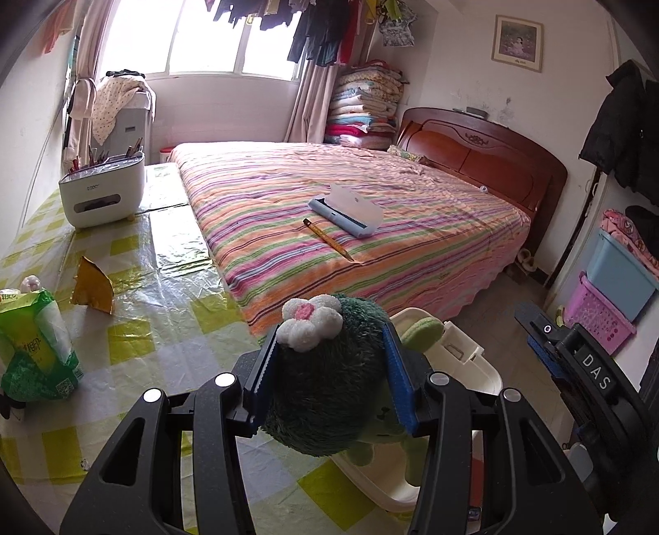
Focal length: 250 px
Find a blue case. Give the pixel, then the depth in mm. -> column 348, row 210, 510 millimetres
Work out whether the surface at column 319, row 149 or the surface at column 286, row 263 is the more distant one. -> surface at column 319, row 149
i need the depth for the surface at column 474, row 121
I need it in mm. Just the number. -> 1696
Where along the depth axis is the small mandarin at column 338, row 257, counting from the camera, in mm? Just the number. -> no small mandarin visible
